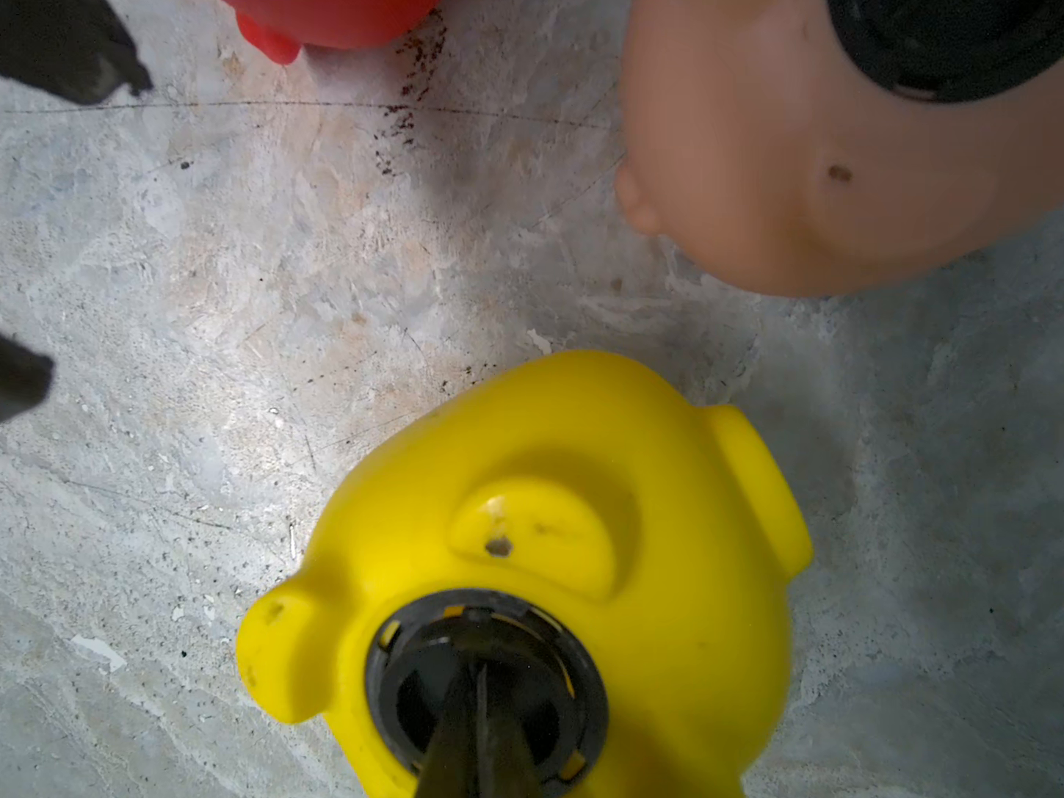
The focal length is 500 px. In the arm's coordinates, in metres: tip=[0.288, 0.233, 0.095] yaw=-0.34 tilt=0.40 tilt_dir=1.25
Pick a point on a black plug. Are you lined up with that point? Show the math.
Black plug: at (399, 691)
Going straight down, the gripper lands at: (472, 545)
Error right in the image ~ -0.013 m
Error up in the image ~ 0.003 m
Image right, in the arm's axes = (cos(yaw), sin(yaw)) = (cos(-0.34), sin(-0.34)) = (0.943, -0.333)
Image up, in the arm's axes = (-sin(yaw), cos(yaw)) = (0.333, 0.943)
Move = error right * image right + error up * image up = -0.013 * (0.943, -0.333) + 0.003 * (0.333, 0.943) = (-0.011, 0.007) m
Target = tip + move = (0.288, 0.233) + (-0.011, 0.007) = (0.277, 0.240) m
Distance to move = sqrt((-0.011)**2 + 0.007**2) = 0.013 m
Lined up (within 0.02 m)? 0.013 < 0.02, so yes
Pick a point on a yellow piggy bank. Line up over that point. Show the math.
Yellow piggy bank: at (688, 590)
Going straight down, the gripper lands at: (472, 545)
Error right in the image ~ 0.038 m
Error up in the image ~ 0.023 m, after correcting for the viewing angle (in raw pixels, the point is below the landing spot)
Image right, in the arm's axes = (cos(yaw), sin(yaw)) = (cos(-0.34), sin(-0.34)) = (0.943, -0.333)
Image up, in the arm's axes = (-sin(yaw), cos(yaw)) = (0.333, 0.943)
Move = error right * image right + error up * image up = 0.038 * (0.943, -0.333) + 0.023 * (0.333, 0.943) = (0.043, 0.009) m
Target = tip + move = (0.288, 0.233) + (0.043, 0.009) = (0.331, 0.242) m
Distance to move = sqrt(0.043**2 + 0.009**2) = 0.044 m
Lined up to begin with (within 0.02 m)? 0.044 >= 0.02, so no
